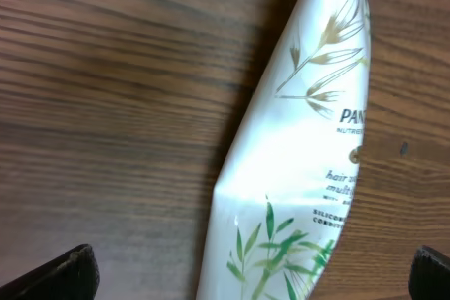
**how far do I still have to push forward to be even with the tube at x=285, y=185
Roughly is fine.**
5 cm

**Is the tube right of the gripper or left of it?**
right

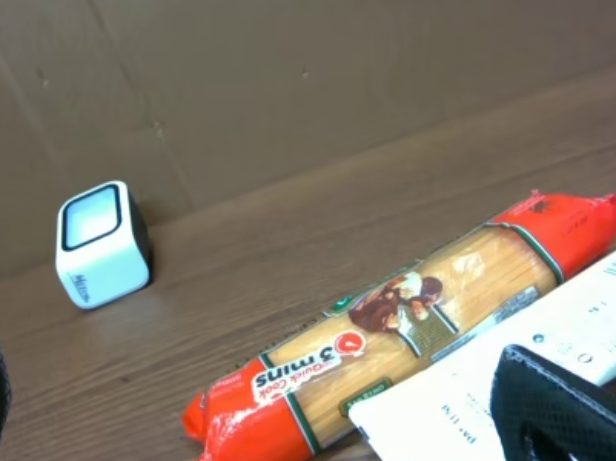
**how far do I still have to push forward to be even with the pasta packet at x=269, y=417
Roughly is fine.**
13 cm

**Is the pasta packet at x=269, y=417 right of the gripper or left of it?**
right

